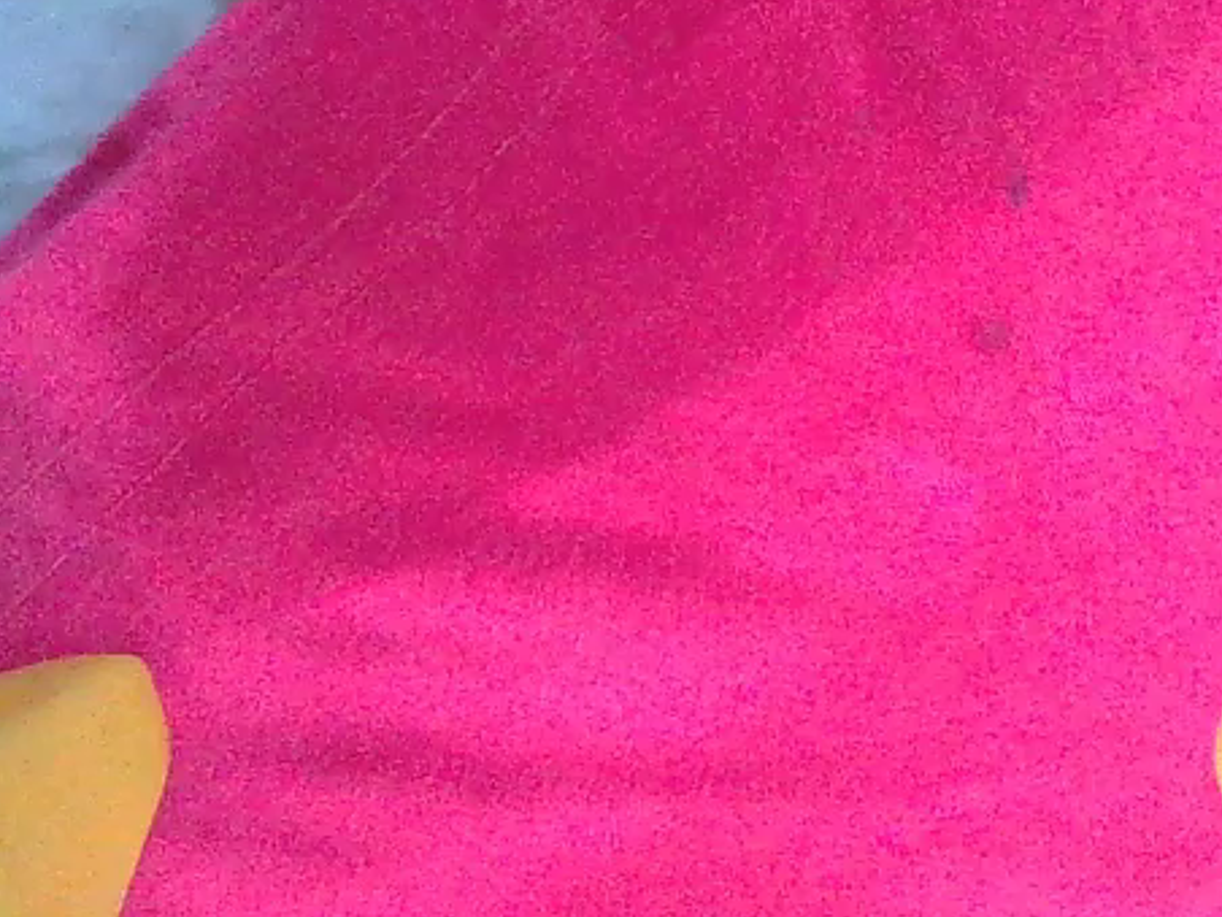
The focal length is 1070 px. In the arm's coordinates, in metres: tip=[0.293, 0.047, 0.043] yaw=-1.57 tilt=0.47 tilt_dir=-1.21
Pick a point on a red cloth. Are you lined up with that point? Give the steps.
Red cloth: pixel (825, 263)
Going straight down, the gripper lands at: (576, 566)
Gap right in the image ≈ 0.031 m
Gap up in the image ≈ 0.032 m
Image right, in the arm's axes = (cos(yaw), sin(yaw)) = (cos(-1.57), sin(-1.57)) = (0.001, -1.000)
Image up, in the arm's axes = (-sin(yaw), cos(yaw)) = (1.000, 0.001)
Move = gap right · image right + gap up · image up = 0.031 · (0.001, -1.000) + 0.032 · (1.000, 0.001) = (0.032, -0.031) m
Goal = tip + move = (0.293, 0.047) + (0.032, -0.031) = (0.325, 0.016) m
Distance to move = √(0.032² + (-0.031)²) = 0.045 m
Lined up (within 0.02 m)? 0.045 ≥ 0.02, so no
